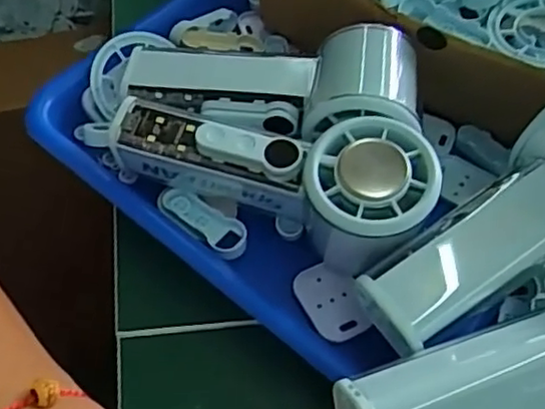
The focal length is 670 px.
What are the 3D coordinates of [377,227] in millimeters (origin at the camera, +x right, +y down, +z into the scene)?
(43, 9, 276)

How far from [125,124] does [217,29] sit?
0.125 m

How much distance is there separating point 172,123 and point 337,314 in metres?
0.121

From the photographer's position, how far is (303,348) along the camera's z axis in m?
0.288

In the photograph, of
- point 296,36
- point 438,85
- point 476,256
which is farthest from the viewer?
point 296,36

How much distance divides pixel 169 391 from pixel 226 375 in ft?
0.091

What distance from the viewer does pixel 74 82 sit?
1.201 feet

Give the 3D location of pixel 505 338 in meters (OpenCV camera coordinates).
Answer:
(0.089, 0.051, 0.261)

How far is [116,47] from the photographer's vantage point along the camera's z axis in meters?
0.372

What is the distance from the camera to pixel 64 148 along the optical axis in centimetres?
34.2

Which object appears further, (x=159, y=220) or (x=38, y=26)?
(x=38, y=26)

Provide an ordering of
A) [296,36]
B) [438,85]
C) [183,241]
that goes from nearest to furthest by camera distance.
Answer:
[183,241] → [438,85] → [296,36]

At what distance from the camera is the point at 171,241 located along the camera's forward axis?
12.31 inches

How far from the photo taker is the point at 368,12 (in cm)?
34.4

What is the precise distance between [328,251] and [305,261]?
0.013 m

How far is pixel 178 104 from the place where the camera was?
0.348 meters

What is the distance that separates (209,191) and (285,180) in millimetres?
45

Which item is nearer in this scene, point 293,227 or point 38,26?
point 293,227

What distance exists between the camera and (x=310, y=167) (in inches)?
11.42

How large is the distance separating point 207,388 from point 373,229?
111 mm

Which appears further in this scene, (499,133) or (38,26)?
(38,26)

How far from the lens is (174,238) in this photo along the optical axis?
31.3 centimetres

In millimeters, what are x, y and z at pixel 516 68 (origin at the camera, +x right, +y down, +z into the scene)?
(116, -65, 325)
